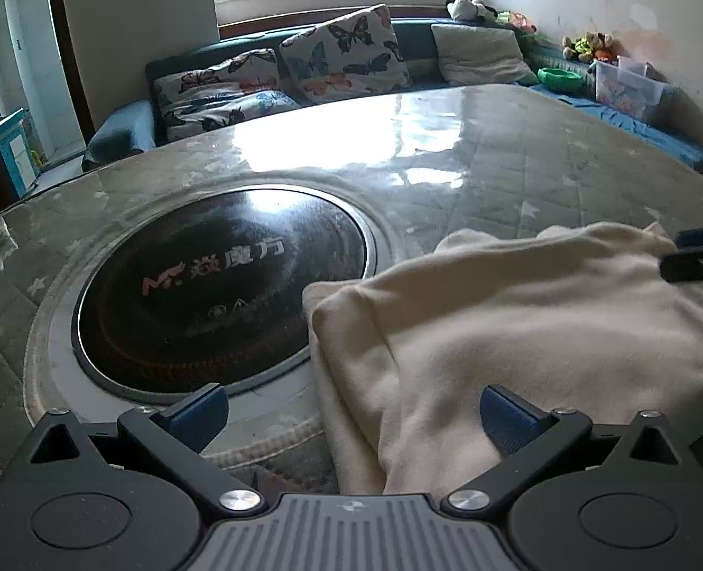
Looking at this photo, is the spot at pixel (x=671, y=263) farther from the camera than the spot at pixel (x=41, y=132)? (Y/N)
N.
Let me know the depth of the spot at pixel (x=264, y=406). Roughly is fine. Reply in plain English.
It's 18 centimetres away.
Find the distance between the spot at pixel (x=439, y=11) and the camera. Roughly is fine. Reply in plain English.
Somewhere near 217 centimetres.
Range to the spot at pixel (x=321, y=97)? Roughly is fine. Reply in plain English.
173 centimetres.
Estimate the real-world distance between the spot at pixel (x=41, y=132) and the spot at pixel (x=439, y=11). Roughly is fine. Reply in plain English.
Close to 371 centimetres.
